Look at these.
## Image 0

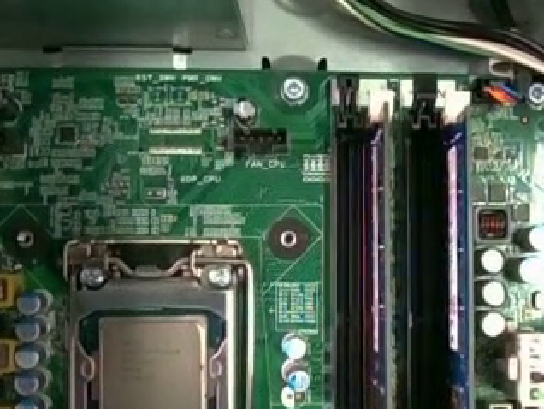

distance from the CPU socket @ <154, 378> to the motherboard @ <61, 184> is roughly 6.2 cm
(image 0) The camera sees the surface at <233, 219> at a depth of 20.0 cm.
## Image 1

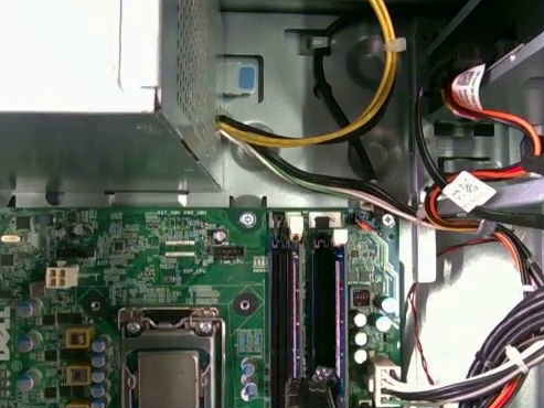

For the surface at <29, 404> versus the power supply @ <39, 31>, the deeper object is the surface at <29, 404>.
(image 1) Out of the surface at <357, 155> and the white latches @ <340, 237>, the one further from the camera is the surface at <357, 155>.
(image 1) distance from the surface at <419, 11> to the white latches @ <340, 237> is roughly 13.2 cm
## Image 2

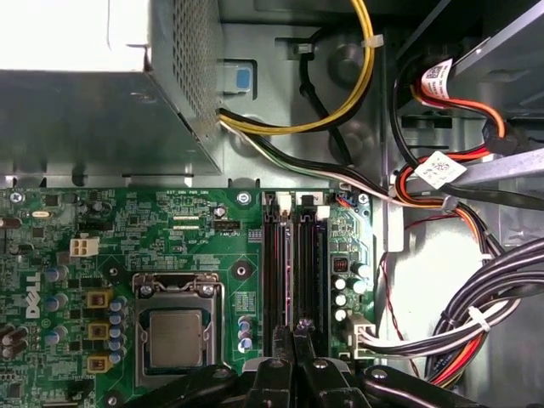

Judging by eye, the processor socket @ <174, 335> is 19.3 cm from the camera.
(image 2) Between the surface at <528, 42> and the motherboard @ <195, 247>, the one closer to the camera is the surface at <528, 42>.
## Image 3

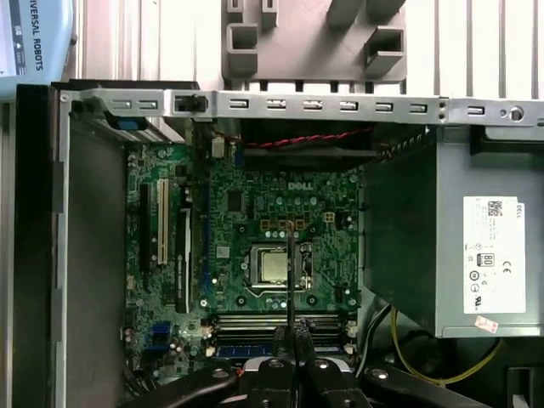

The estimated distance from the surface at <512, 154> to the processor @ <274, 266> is 22.6 cm.
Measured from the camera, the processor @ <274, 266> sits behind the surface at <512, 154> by 12.9 cm.
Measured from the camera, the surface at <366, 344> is 36.0 cm away.
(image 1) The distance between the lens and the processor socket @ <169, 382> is 21.2 cm.
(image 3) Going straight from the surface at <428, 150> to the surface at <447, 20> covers 25.3 cm.
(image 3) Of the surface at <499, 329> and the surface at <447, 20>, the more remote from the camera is the surface at <447, 20>.
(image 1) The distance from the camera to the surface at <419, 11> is 23.7 cm.
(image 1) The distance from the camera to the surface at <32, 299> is 21.7 cm.
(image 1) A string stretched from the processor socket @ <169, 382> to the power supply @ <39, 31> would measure 17.5 cm.
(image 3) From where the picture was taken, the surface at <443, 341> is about 37.5 cm away.
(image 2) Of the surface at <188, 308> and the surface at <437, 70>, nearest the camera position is the surface at <437, 70>.
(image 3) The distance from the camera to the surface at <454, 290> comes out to 22.2 cm.
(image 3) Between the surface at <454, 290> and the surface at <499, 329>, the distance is 4.1 cm.
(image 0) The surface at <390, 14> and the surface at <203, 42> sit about 5.6 cm from each other.
